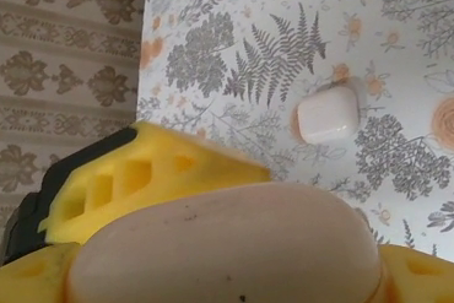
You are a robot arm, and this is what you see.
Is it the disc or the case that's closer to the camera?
disc
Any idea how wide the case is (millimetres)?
55
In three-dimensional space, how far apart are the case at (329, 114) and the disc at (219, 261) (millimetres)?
354
